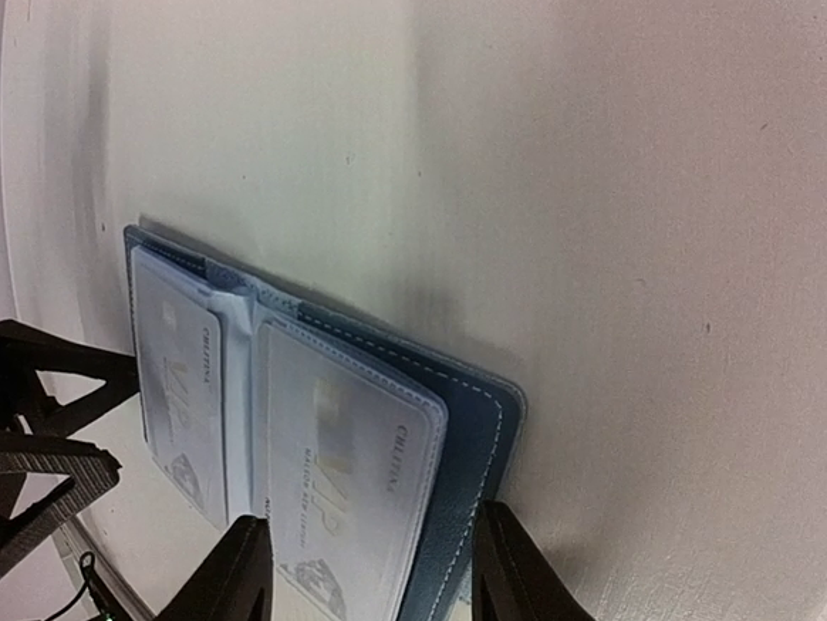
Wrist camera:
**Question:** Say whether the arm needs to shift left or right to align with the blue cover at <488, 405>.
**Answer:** Right

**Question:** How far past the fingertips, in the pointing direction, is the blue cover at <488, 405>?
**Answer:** 0.009 m

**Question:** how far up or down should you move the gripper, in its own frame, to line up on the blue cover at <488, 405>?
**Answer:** Up: 0.029 m

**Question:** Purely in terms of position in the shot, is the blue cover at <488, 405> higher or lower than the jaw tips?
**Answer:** Higher

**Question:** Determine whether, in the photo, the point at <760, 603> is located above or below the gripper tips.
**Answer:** Below

